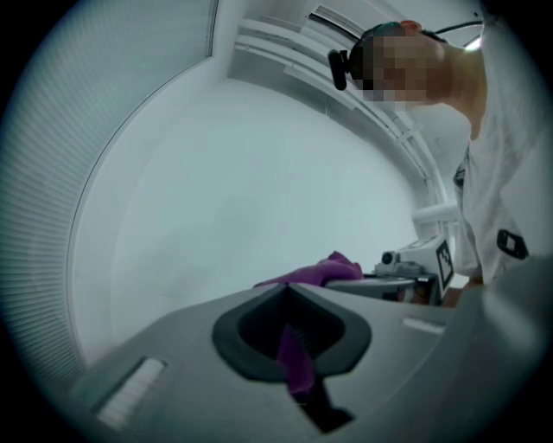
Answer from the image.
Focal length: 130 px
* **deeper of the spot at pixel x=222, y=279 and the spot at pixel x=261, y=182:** spot at pixel x=261, y=182
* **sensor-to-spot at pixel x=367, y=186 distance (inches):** 44.4
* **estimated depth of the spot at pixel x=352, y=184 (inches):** 41.5
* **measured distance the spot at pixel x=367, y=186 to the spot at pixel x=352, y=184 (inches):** 9.5
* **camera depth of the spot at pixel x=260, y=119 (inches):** 34.2
